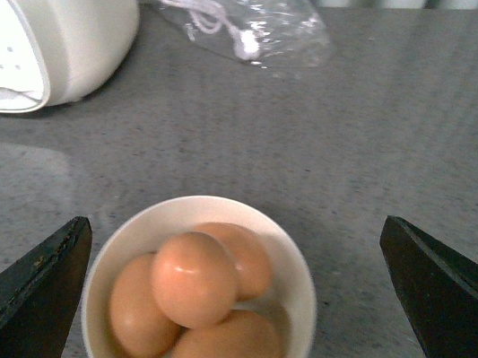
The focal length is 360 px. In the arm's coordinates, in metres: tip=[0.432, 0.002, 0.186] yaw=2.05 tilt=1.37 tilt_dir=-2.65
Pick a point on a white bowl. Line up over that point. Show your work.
White bowl: at (289, 301)
Where the gripper would land: (233, 350)
Offset right in the image ~ 0.031 m
Offset up in the image ~ 0.028 m
Image right, in the arm's axes = (cos(yaw), sin(yaw)) = (cos(2.05), sin(2.05)) = (-0.461, 0.887)
Image up, in the arm's axes = (-sin(yaw), cos(yaw)) = (-0.887, -0.461)
Move = offset right * image right + offset up * image up = 0.031 * (-0.461, 0.887) + 0.028 * (-0.887, -0.461) = (-0.039, 0.015) m
Target = tip + move = (0.432, 0.002) + (-0.039, 0.015) = (0.393, 0.017) m
Length of the move = sqrt((-0.039)**2 + 0.015**2) = 0.042 m
Lined up already (within 0.02 m)? 0.042 >= 0.02, so no
